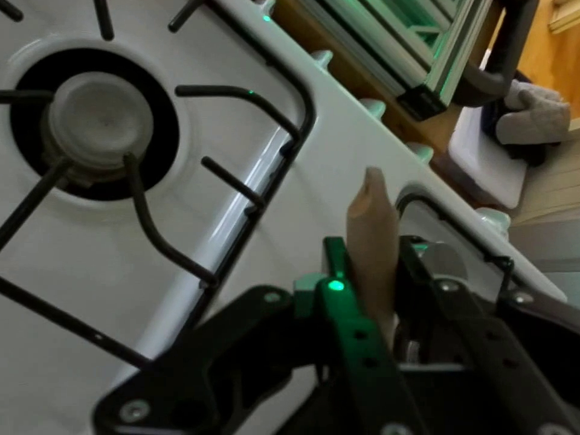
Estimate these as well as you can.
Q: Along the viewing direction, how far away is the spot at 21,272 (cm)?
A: roughly 25.3 centimetres
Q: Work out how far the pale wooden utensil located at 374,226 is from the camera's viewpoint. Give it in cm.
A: roughly 14.5 centimetres
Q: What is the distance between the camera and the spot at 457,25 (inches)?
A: roughly 18.2 inches
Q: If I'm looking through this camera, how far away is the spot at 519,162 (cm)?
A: roughly 174.3 centimetres
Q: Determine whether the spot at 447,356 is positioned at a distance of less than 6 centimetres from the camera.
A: no
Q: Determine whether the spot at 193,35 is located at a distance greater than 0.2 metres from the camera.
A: yes
